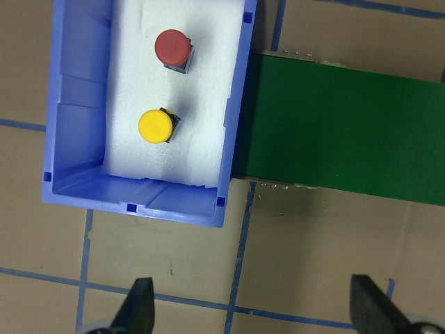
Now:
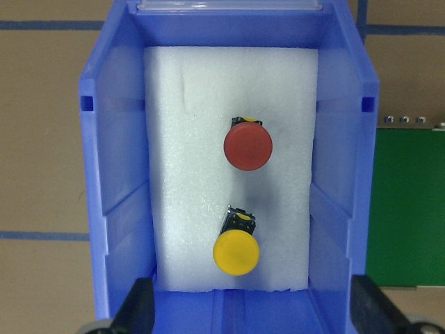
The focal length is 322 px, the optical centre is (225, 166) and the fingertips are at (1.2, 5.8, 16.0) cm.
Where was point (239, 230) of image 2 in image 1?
[160, 110]
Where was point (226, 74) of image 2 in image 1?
[174, 7]
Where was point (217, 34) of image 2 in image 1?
out of view
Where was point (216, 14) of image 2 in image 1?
out of view
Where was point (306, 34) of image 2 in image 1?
out of view
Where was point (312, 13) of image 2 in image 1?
out of view
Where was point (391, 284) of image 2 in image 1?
[276, 179]
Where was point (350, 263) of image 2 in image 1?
[224, 131]
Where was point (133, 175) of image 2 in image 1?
[93, 71]
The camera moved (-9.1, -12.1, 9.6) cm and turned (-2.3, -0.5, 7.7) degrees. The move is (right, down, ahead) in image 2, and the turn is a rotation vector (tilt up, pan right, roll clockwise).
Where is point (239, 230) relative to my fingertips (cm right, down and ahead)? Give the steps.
Same point in image 1: (160, 110)
Lens distortion: small
With the camera's turn undone = (160, 110) rotated by (2.3, 0.5, -7.7) degrees = (155, 106)
Parallax in y = 106 − 230 = -124 px
Pixels from centre = 106 − 166 = -60 px
Depth = (focal length × move down − pixels from centre × move ahead) / parallax = (322 × (-12.1) − (-60) × 9.6) / (-124) = (-3896.2 − (-576)) / (-124) = -3320.2 / (-124) = 26.8 cm
Right of the camera = (x − centre x) × depth / focal length = (239 − 225) × 26.8 / 322 = 1.2 cm
Down from the camera = (y − centre y) × depth / focal length = (230 − 166) × 26.8 / 322 = 5.3 cm
From the fingertips = (right, down, depth) − fingertips = (1.2, 5.3, 26.8) − (1.2, 5.8, 16.0) = (0.0, -0.5, 10.8) cm
Between the fingers? no
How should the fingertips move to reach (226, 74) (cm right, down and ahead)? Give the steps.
Same point in image 1: (174, 7)
Lens distortion: small
With the camera's turn undone = (174, 7) rotated by (2.3, 0.5, -7.7) degrees = (154, -1)
Parallax in y = -1 − 74 = -75 px
Pixels from centre = -1 − 166 = -167 px
Depth = (focal length × move down − pixels from centre × move ahead) / parallax = (322 × (-12.1) − (-167) × 9.6) / (-75) = (-3896.2 − (-1603.2)) / (-75) = -2293 / (-75) = 30.6 cm
Right of the camera = (x − centre x) × depth / focal length = (226 − 225) × 30.6 / 322 = 0.1 cm
Down from the camera = (y − centre y) × depth / focal length = (74 − 166) × 30.6 / 322 = -8.7 cm
From the fingertips = (right, down, depth) − fingertips = (0.1, -8.7, 30.6) − (1.2, 5.8, 16.0) = (-1.1, -14.5, 14.6) cm
Between the fingers? no
